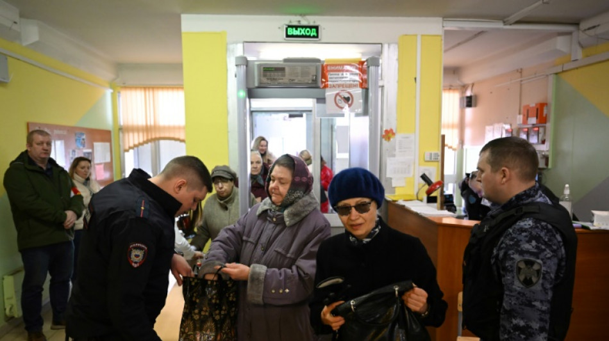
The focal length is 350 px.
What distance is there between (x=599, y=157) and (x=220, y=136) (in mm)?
4128

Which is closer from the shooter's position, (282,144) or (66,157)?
(282,144)

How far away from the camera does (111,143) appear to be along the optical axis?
5.70m

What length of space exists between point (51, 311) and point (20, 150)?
1771 millimetres

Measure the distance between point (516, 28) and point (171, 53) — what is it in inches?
176

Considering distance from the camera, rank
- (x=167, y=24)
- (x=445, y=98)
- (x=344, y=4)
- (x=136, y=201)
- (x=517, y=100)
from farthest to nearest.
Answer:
(x=445, y=98), (x=517, y=100), (x=167, y=24), (x=344, y=4), (x=136, y=201)

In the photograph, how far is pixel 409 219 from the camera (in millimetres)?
2939

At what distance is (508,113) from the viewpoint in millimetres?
5344

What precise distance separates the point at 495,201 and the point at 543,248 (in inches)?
12.2

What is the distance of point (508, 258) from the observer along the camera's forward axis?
1.22 m

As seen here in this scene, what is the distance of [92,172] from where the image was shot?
16.7ft

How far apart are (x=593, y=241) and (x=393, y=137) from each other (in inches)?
72.2

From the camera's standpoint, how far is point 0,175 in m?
3.24

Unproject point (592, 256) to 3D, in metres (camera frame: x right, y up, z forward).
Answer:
(1.82, -0.55, 2.18)

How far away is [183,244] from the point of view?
2.05 m

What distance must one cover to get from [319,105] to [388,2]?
110cm

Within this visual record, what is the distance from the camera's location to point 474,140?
20.2 feet

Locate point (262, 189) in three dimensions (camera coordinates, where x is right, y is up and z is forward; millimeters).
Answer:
(-399, -177, 3279)

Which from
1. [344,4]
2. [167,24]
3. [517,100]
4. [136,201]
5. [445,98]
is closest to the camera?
[136,201]

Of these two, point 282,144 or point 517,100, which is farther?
point 517,100

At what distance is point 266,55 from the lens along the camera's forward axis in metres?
3.64

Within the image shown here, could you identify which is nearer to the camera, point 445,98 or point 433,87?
point 433,87

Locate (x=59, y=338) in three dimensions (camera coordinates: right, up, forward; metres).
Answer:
(-2.25, -1.55, 3.17)
